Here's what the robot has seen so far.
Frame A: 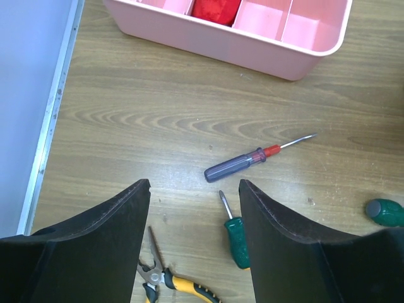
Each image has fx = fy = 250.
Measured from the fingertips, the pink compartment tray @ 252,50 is twenty-two centimetres away.
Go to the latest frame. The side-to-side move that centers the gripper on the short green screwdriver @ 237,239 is five centimetres right.
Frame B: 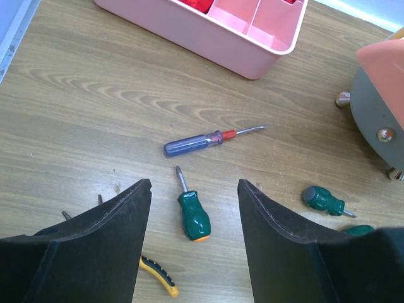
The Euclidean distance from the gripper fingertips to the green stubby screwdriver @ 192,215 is sixteen centimetres.
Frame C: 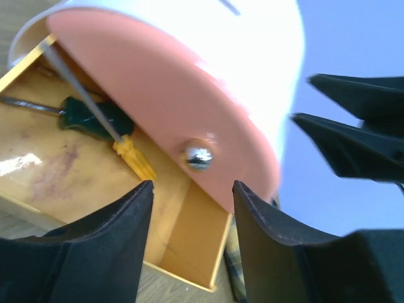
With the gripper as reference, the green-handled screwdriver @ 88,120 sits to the left.
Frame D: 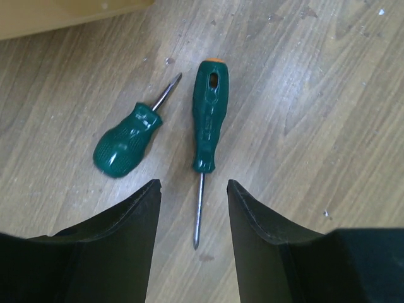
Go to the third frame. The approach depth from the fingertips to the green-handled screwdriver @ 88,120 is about seven centimetres.
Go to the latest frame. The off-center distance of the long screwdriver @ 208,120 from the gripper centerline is one centimetre right.
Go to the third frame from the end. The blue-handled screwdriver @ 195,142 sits nineteen centimetres from the gripper's fingertips.
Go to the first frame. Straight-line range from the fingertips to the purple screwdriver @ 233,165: seventeen centimetres.
